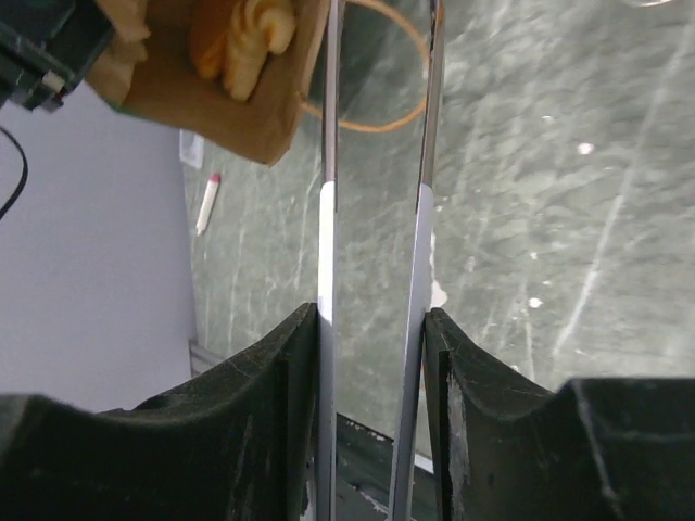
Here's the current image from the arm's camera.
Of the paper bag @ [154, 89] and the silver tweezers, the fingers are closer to the silver tweezers.
